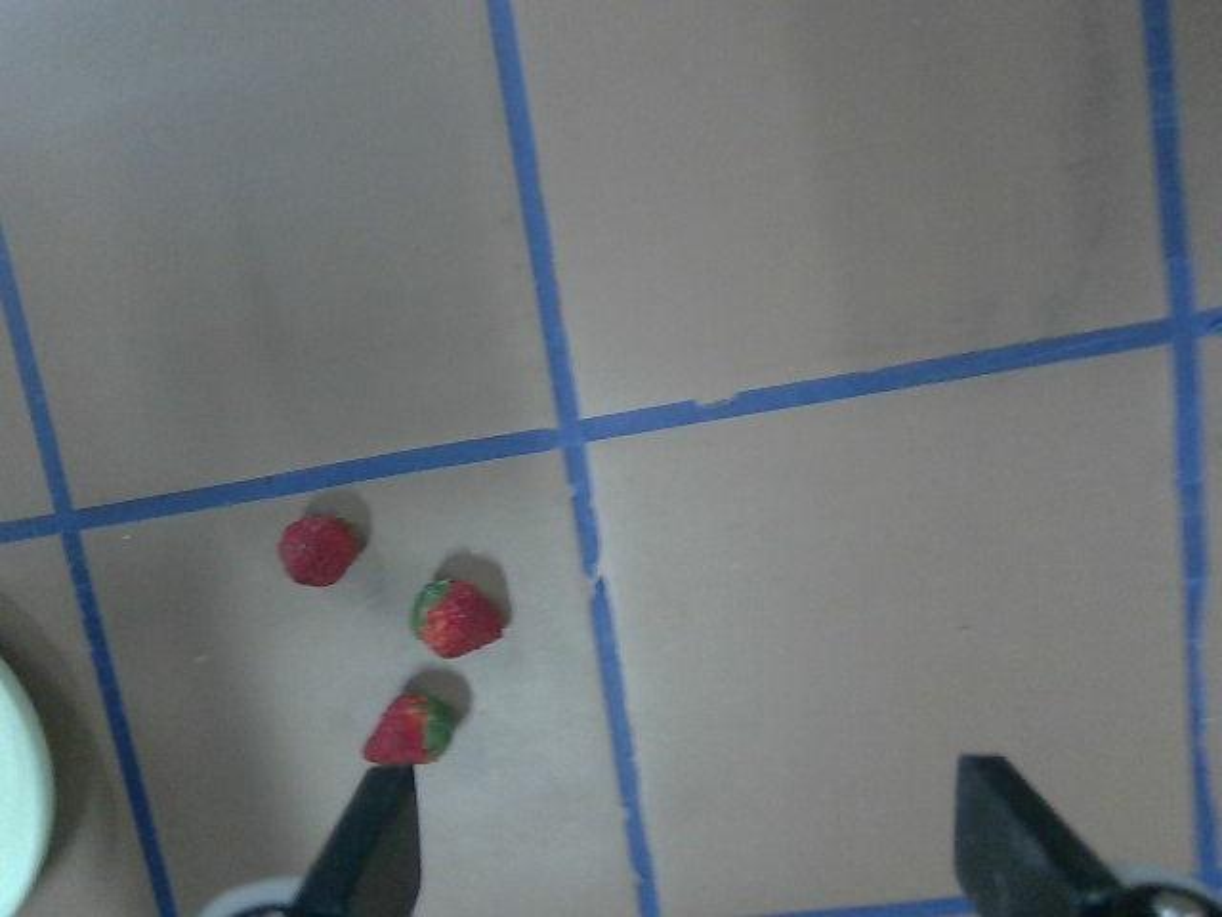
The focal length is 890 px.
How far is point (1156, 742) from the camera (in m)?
0.37
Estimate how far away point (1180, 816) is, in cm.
37.3
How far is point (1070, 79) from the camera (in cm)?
33.2
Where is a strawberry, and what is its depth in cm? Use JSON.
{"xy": [455, 619], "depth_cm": 36.4}
